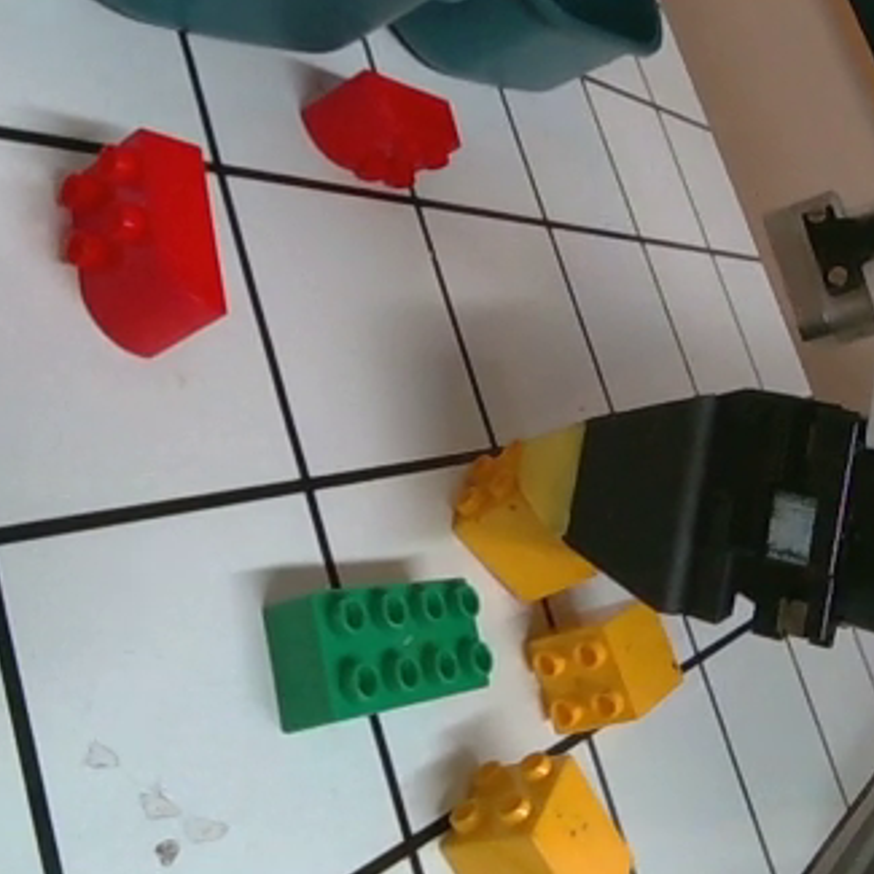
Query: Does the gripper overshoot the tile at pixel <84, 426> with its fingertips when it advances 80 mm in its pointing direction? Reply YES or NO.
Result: NO
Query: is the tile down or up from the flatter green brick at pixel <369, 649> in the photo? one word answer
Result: up
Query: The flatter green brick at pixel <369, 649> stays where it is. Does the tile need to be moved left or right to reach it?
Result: right
